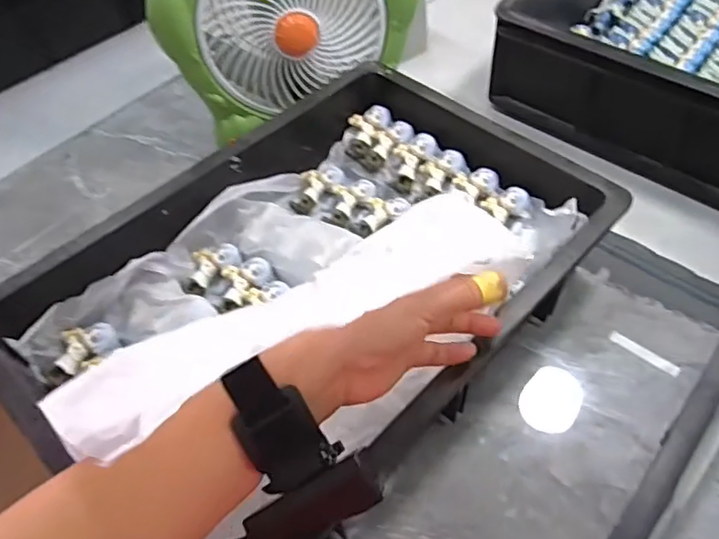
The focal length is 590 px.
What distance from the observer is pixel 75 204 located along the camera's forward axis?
0.663 m

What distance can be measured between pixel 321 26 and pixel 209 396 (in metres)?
0.419

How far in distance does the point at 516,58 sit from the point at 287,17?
0.251 metres

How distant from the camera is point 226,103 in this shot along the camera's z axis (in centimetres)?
60.6

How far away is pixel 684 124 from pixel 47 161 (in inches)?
27.22

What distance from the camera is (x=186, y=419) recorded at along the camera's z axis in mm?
271

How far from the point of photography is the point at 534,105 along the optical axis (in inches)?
25.92

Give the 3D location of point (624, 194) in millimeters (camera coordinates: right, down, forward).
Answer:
(221, -62, 479)

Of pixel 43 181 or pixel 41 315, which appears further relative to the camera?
pixel 43 181

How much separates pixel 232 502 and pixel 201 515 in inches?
0.63

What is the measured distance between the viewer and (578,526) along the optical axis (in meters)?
0.406

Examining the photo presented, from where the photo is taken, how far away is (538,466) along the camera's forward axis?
1.433ft

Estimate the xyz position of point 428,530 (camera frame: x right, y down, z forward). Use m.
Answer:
(0.050, 0.185, 0.414)

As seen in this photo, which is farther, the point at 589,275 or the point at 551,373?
the point at 589,275

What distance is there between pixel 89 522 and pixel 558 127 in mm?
586

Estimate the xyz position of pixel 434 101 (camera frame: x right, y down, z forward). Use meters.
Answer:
(0.076, -0.169, 0.589)

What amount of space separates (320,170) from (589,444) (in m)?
0.361

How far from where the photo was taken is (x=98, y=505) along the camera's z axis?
25.3 cm

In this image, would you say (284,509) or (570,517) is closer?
(284,509)

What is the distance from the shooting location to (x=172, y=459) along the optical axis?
269mm

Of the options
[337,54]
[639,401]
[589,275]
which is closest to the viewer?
[639,401]

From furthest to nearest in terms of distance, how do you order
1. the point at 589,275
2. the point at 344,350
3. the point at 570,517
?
the point at 589,275 > the point at 570,517 > the point at 344,350

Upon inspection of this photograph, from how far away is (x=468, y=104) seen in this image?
71.6 cm
